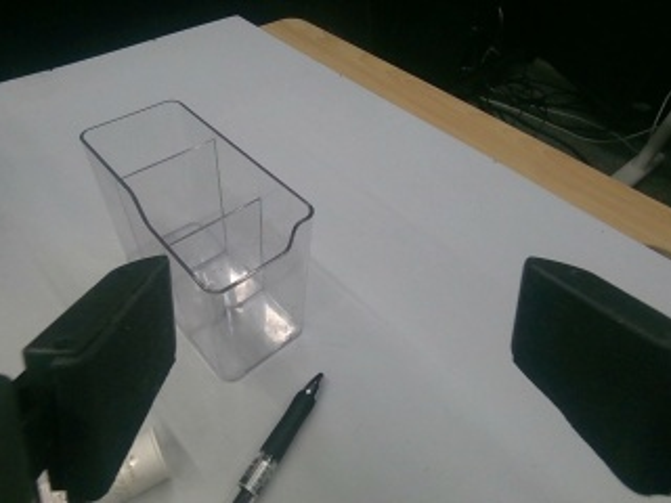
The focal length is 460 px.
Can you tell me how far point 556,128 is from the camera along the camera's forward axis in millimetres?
1841

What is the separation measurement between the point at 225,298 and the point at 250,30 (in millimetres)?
493

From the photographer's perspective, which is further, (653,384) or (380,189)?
(380,189)

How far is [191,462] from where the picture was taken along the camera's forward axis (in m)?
0.225

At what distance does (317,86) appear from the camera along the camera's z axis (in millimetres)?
494

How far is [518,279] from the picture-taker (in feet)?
1.100

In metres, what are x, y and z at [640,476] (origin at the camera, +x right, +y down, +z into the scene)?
(0.045, 0.033, 0.072)

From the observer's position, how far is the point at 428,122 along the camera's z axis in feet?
1.634

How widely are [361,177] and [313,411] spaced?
0.697ft

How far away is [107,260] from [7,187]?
125 mm

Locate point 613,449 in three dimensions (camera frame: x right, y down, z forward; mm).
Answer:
(43, 31, 75)

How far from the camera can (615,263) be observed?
35.7 centimetres

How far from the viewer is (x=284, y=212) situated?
0.229 m

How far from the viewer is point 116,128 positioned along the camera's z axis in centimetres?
24.6

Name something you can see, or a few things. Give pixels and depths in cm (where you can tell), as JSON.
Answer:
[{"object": "pen", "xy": [286, 441], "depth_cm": 23.1}, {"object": "box", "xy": [200, 229]}]

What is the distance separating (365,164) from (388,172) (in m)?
0.022
